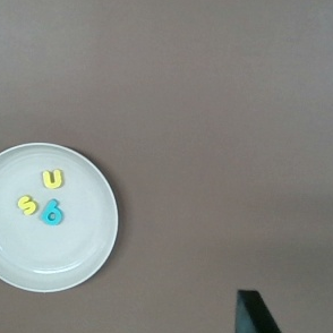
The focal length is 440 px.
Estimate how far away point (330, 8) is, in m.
0.55
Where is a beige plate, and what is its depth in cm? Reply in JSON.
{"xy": [18, 257], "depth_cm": 59.2}
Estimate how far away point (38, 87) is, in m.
0.57
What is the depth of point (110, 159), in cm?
57.7
